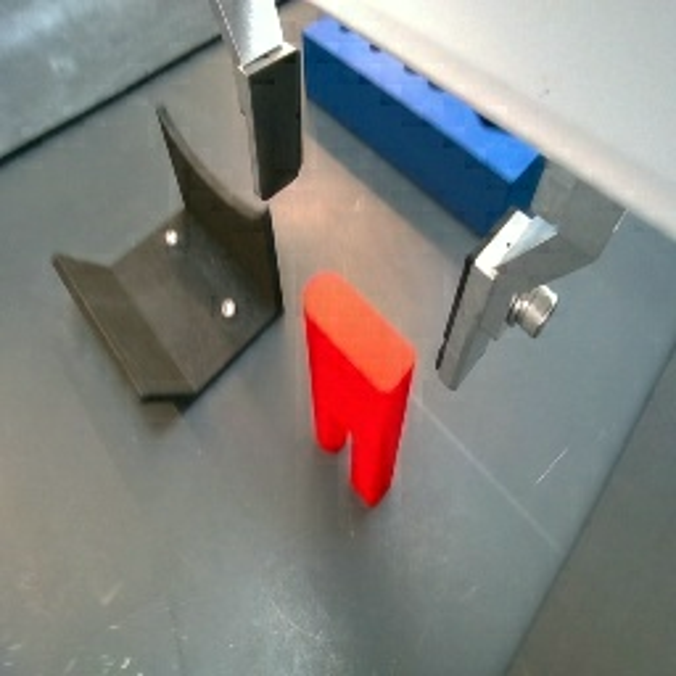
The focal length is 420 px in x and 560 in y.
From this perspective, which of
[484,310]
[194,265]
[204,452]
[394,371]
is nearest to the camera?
[484,310]

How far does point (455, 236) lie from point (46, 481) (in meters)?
0.314

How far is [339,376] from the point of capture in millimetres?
181

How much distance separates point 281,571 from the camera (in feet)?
0.740

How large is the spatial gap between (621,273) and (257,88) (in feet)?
1.005

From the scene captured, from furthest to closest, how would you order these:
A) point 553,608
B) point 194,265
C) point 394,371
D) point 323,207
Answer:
point 323,207
point 194,265
point 553,608
point 394,371

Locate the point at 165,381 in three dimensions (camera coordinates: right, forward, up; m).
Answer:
(-0.102, 0.255, -0.019)

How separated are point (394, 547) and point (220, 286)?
0.182 metres

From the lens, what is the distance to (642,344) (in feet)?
0.930

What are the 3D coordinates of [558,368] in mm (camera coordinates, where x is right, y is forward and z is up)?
(154, 277, -14)

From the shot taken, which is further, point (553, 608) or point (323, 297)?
point (553, 608)

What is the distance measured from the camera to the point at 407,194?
1.167 ft

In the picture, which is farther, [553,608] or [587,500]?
[587,500]

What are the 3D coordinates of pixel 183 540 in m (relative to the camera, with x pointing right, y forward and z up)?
(-0.083, 0.234, -0.085)

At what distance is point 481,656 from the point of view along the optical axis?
20.5cm

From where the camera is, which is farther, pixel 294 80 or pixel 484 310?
pixel 294 80

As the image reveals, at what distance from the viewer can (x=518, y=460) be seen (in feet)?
0.819

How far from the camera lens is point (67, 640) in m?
0.213

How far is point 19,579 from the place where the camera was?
22.6 centimetres

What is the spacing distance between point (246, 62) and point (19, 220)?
33.2 cm

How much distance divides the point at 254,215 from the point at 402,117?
15.8 cm

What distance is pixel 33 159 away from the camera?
389 mm

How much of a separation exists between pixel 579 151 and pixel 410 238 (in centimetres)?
27.2
